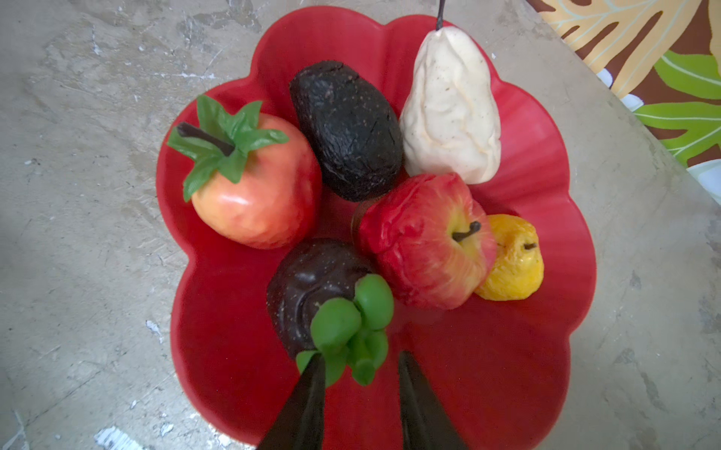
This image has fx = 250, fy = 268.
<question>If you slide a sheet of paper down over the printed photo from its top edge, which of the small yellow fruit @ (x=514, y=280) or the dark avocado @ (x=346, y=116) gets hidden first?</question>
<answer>the dark avocado</answer>
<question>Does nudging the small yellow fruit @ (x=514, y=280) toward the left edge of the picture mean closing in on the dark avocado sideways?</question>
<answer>yes</answer>
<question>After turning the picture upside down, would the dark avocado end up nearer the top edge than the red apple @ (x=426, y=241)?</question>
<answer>no</answer>
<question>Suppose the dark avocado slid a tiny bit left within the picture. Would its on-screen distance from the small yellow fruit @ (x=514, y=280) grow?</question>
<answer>yes</answer>
